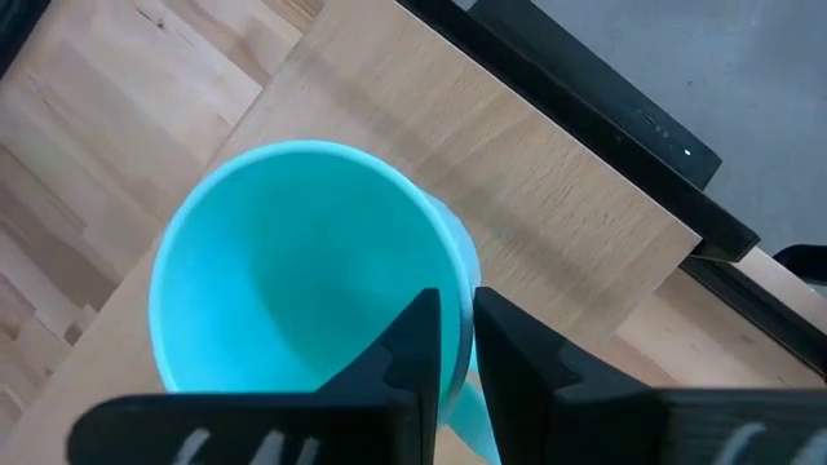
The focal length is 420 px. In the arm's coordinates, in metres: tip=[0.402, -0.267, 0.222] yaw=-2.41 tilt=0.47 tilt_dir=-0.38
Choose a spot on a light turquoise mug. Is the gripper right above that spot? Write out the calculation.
Light turquoise mug: pixel (308, 243)
Where the gripper would land: (499, 272)
Error right in the image ≈ -0.055 m
Error up in the image ≈ 0.018 m
Image right, in the arm's axes = (cos(yaw), sin(yaw)) = (cos(-2.41), sin(-2.41)) = (-0.744, -0.668)
Image up, in the arm's axes = (-sin(yaw), cos(yaw)) = (0.668, -0.744)
Move = error right × image right + error up × image up = -0.055 × (-0.744, -0.668) + 0.018 × (0.668, -0.744) = (0.053, 0.023) m
Target = tip + move = (0.402, -0.267) + (0.053, 0.023) = (0.455, -0.244) m
Distance to move = √(0.053² + 0.023²) = 0.058 m
Lined up (within 0.02 m)? 0.058 ≥ 0.02, so no
